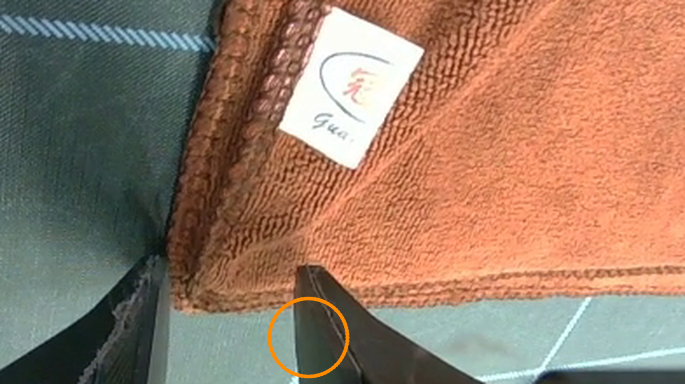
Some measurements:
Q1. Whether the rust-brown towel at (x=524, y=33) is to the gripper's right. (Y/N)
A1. Y

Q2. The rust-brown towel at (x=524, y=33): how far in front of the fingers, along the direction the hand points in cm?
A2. 2.7 centimetres

